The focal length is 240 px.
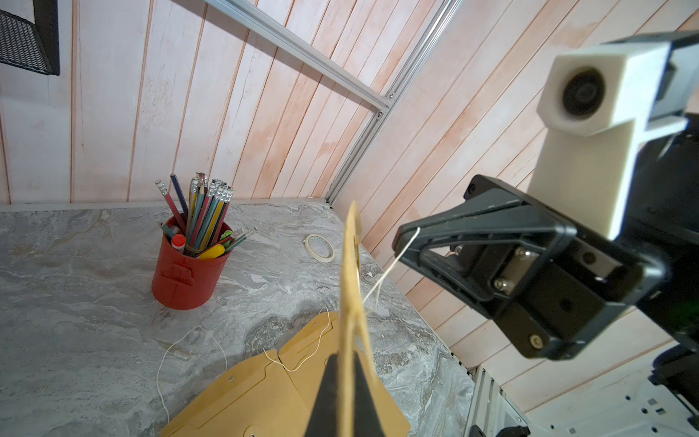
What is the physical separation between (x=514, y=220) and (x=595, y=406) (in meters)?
0.819

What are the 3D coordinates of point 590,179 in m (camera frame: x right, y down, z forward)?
(0.131, -0.022, 0.129)

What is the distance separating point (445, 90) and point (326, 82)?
0.357m

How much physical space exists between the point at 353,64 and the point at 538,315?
2.194 feet

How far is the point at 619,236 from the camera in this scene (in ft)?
0.411

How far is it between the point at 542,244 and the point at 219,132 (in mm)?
578

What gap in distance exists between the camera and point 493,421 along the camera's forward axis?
1.926 ft

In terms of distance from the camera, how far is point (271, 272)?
535 mm

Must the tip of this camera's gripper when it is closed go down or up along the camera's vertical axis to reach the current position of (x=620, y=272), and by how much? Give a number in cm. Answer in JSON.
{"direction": "up", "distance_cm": 3.0}

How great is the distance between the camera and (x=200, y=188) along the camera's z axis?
33.6 cm

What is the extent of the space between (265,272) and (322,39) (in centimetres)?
49.3

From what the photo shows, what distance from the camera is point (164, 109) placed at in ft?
1.424

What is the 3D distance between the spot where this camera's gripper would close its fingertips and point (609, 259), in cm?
12.8

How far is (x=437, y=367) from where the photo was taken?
613mm

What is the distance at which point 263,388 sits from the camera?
0.366 metres

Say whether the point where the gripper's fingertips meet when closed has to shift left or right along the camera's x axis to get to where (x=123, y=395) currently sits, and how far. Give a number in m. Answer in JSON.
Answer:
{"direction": "left", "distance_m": 0.259}

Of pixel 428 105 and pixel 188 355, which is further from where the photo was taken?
pixel 428 105

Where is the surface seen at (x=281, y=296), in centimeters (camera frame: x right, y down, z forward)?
(-12.8, 14.2, 50.8)

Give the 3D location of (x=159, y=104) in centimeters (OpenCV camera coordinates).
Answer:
(-31.9, -19.4, 42.5)

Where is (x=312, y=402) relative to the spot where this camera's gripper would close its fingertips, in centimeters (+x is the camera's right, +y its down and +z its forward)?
(-5.0, 21.8, 29.8)

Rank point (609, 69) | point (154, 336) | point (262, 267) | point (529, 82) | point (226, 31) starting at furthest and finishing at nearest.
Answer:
1. point (529, 82)
2. point (262, 267)
3. point (226, 31)
4. point (154, 336)
5. point (609, 69)

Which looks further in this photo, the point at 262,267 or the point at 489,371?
the point at 489,371

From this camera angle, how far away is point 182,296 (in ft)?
1.208

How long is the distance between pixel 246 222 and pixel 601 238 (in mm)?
603

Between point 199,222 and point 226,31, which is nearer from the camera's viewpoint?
point 199,222

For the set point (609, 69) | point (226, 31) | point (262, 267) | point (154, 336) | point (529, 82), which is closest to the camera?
point (609, 69)

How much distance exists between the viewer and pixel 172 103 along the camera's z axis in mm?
436
